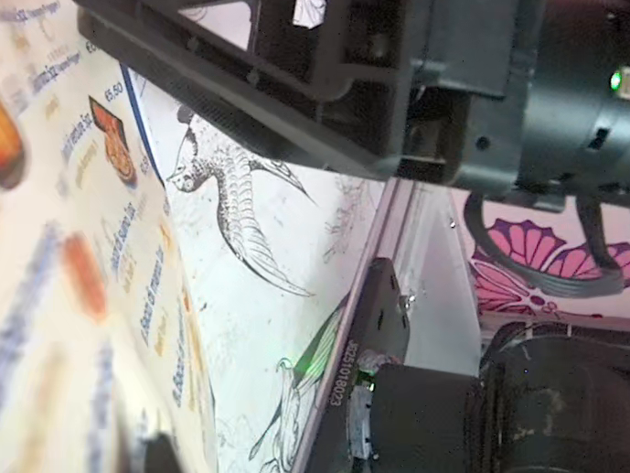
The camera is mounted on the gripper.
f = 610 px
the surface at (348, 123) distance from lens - 14.0 cm
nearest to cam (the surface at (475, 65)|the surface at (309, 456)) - The surface at (475, 65)
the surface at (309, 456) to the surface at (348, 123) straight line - 25.5 cm
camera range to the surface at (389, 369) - 40.2 cm
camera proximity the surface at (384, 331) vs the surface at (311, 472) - The surface at (311, 472)
